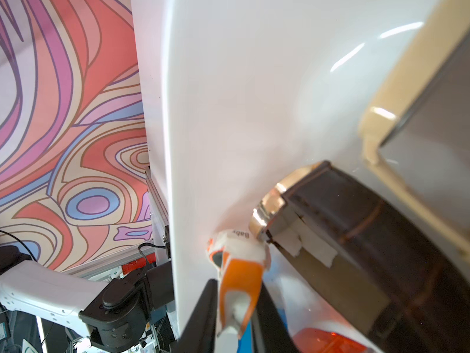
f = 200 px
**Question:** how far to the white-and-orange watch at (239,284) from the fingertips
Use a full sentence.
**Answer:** Distance from the claw tips to the white-and-orange watch at (239,284) is estimated at 1.5 cm.

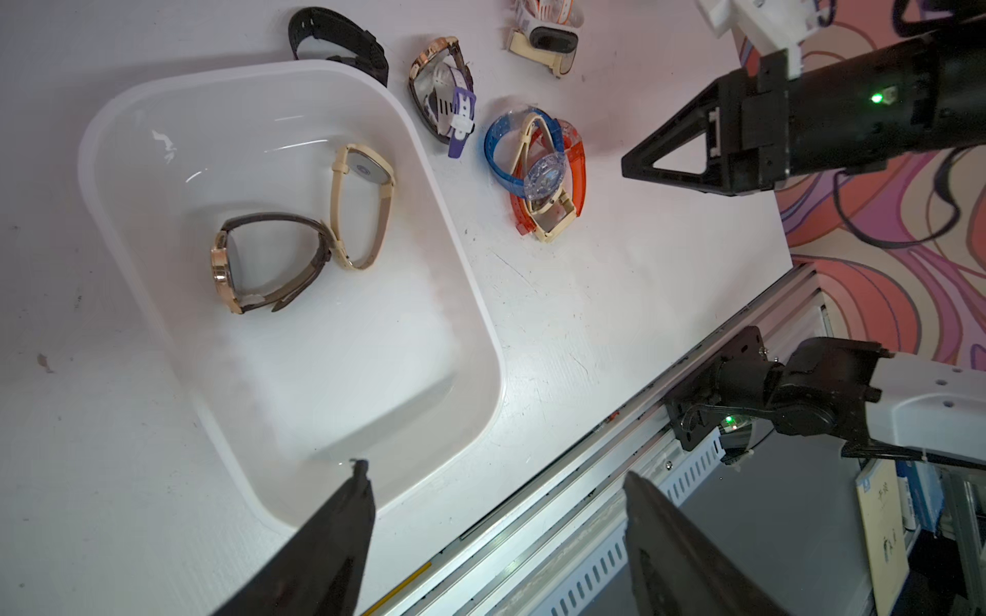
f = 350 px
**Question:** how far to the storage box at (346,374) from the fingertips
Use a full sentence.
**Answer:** Distance from the claw tips to the storage box at (346,374) is estimated at 19.5 cm.

